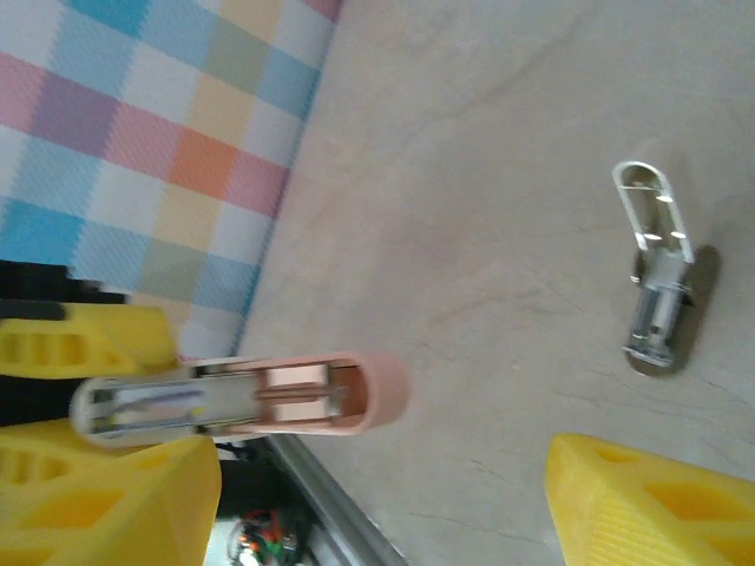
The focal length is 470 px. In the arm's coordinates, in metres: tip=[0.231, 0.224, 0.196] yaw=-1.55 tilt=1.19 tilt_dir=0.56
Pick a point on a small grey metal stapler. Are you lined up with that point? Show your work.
Small grey metal stapler: at (655, 283)
Going straight down, the gripper lands at: (732, 486)
Gap right in the picture: about 0.003 m
Gap up in the picture: about 0.088 m
Picture right, in the arm's axes = (cos(yaw), sin(yaw)) = (cos(-1.55), sin(-1.55)) = (0.021, -1.000)
Picture up, in the arm's axes = (-sin(yaw), cos(yaw)) = (1.000, 0.021)
Move = gap right * picture right + gap up * picture up = 0.003 * (0.021, -1.000) + 0.088 * (1.000, 0.021) = (0.088, -0.001) m
New position = tip + move = (0.231, 0.224) + (0.088, -0.001) = (0.319, 0.223) m
Length of the move = sqrt(0.088^2 + (-0.001)^2) = 0.088 m
Lined up (within 0.02 m)? 0.088 >= 0.02, so no
